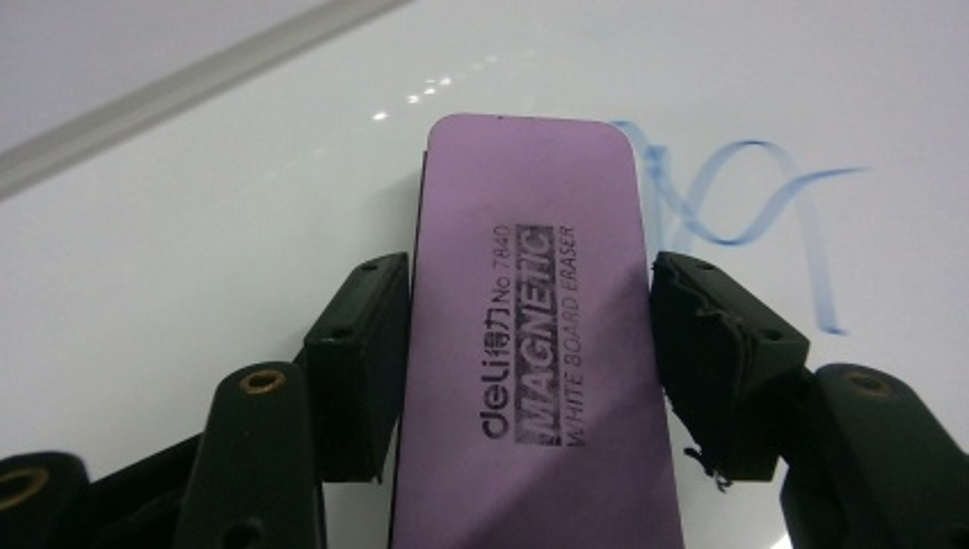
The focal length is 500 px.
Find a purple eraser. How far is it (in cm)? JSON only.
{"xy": [535, 463], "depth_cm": 7.9}
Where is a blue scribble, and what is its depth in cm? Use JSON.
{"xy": [789, 195], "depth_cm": 14.9}
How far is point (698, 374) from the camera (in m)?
0.08
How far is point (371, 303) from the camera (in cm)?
7.9
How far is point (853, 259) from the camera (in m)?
0.14
